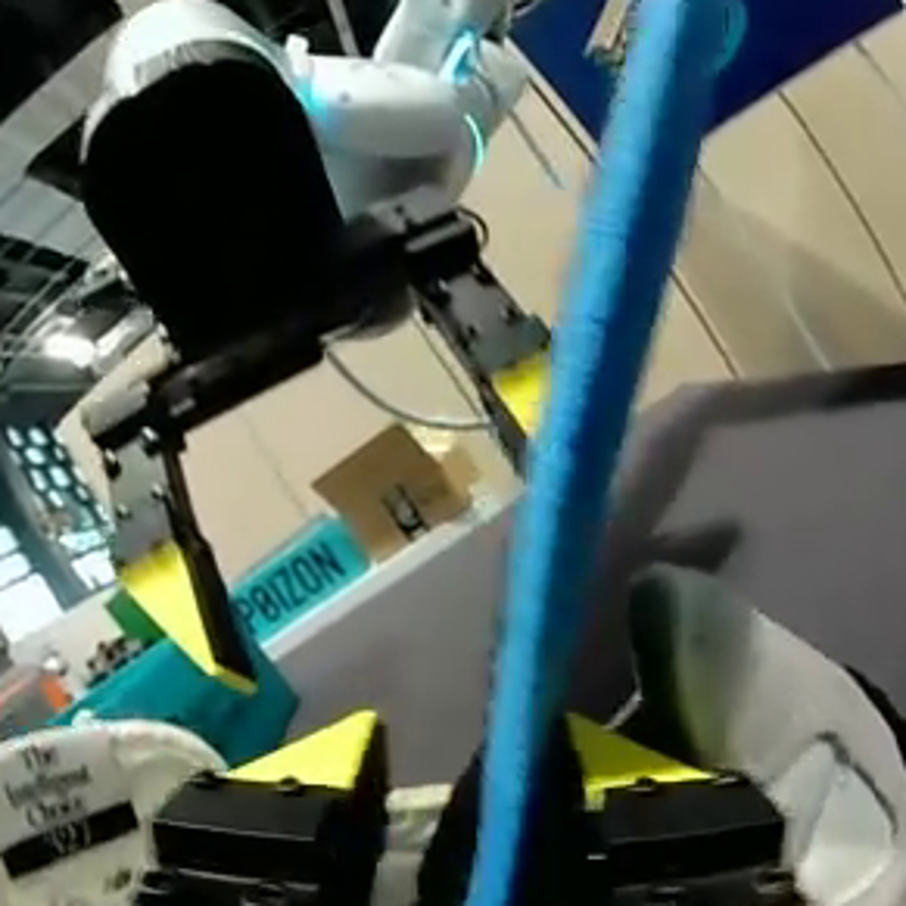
What depth does the camera see the box located at x=390, y=490 at in feet?
Answer:
5.1 feet
How wide is the box located at x=390, y=490, so I know how far to open the claw in feet?
Answer:
0.9 feet
